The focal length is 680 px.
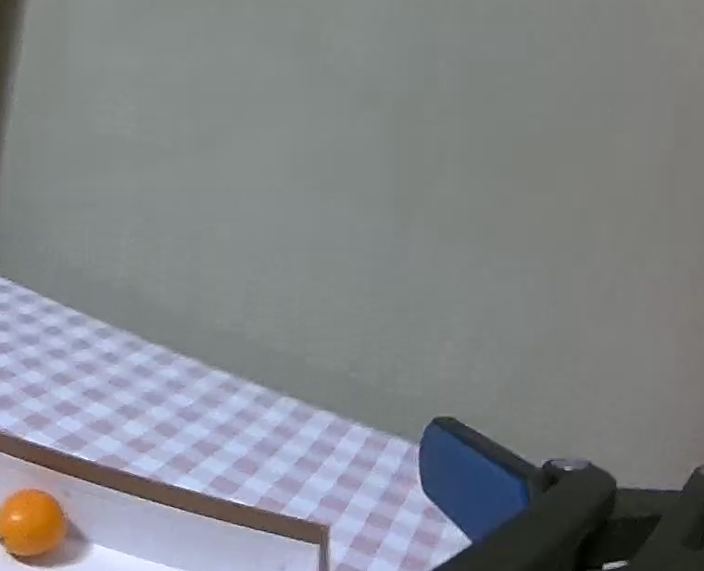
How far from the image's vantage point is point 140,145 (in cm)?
59.1

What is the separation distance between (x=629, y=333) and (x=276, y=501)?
285mm

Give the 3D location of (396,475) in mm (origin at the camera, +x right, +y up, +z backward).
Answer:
(34, -128, -459)

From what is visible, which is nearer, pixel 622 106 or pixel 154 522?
pixel 154 522

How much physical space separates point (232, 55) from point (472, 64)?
201mm

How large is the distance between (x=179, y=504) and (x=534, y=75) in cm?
38.1

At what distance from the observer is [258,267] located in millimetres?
573

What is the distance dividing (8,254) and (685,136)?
0.643m

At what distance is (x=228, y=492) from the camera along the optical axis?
38.8cm

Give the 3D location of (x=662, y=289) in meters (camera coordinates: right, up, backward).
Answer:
(0.235, -0.005, -0.480)

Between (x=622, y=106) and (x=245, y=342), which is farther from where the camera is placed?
(x=245, y=342)

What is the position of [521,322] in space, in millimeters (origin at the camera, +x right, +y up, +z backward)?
(130, -28, -516)

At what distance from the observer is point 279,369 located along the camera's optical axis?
581 millimetres

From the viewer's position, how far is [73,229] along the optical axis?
2.059ft

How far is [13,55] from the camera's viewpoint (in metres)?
0.620

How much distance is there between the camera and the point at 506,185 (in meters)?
0.504

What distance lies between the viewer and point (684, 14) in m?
0.441

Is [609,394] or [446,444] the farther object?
[609,394]

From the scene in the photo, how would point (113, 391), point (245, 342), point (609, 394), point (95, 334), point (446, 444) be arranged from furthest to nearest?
point (245, 342) > point (95, 334) > point (609, 394) > point (113, 391) > point (446, 444)

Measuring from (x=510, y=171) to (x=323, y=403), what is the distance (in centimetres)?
24.1

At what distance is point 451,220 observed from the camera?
20.51 inches

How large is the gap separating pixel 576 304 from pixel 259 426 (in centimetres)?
24.9

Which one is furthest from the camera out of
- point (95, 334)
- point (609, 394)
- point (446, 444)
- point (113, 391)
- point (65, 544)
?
point (95, 334)
